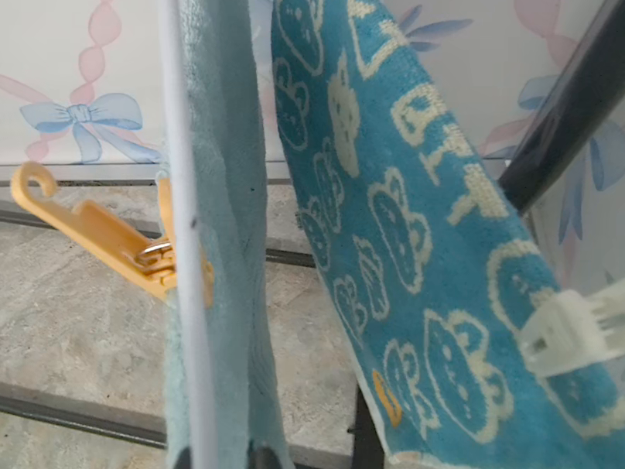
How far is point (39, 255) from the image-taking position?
57.0 cm

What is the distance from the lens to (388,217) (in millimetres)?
222

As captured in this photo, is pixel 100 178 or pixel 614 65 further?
pixel 100 178

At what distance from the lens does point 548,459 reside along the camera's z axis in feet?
0.577

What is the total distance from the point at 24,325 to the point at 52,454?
131 millimetres

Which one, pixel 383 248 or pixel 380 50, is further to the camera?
pixel 383 248

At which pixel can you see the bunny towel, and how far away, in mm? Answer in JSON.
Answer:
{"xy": [436, 212], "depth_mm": 189}

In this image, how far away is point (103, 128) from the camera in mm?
582

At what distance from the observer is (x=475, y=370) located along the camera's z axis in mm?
198

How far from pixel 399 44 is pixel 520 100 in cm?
41.5

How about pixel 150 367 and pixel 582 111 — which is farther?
pixel 150 367

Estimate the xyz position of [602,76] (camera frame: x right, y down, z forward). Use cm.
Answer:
(8.2, -4.3, 15.9)

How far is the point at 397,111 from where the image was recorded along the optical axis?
19.3 centimetres

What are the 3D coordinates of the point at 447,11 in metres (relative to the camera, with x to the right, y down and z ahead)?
(0.114, -0.182, 0.456)

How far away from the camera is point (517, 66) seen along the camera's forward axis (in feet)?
1.688

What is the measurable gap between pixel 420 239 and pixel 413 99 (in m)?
0.050

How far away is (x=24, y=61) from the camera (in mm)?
485
